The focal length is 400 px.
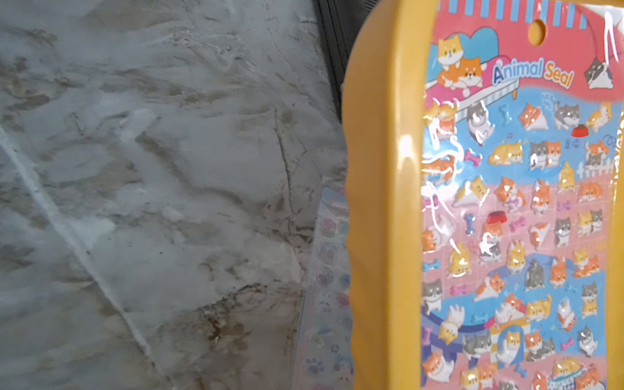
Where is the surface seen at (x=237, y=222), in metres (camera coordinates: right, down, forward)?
(-0.042, 0.017, 0.264)

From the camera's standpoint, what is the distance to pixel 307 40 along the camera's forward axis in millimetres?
383

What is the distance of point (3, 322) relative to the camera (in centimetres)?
20.2

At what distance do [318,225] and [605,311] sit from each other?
182mm

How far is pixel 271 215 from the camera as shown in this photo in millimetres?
275

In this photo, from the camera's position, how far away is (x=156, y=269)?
23.3cm

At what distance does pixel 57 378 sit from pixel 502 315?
185 millimetres

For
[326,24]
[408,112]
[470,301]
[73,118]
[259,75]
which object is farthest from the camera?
[326,24]

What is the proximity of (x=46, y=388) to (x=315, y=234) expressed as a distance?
148 mm

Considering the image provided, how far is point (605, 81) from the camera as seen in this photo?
0.129 meters

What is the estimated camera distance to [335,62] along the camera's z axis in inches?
14.11

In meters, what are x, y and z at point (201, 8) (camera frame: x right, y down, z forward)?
(-0.079, -0.134, 0.352)

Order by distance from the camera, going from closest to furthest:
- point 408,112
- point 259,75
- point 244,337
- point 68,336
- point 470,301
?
1. point 408,112
2. point 470,301
3. point 68,336
4. point 244,337
5. point 259,75

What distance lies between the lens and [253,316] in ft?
0.777

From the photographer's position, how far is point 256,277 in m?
0.249

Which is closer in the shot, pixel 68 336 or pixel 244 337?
pixel 68 336

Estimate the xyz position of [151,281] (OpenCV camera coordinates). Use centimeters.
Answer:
(-7.8, 4.3, 22.9)

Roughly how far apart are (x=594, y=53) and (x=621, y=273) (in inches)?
3.34

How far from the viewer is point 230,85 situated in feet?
1.054

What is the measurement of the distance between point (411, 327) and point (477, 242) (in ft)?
0.227

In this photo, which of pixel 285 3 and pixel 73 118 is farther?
pixel 285 3

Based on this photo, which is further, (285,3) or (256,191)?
(285,3)

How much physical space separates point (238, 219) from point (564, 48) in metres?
0.199
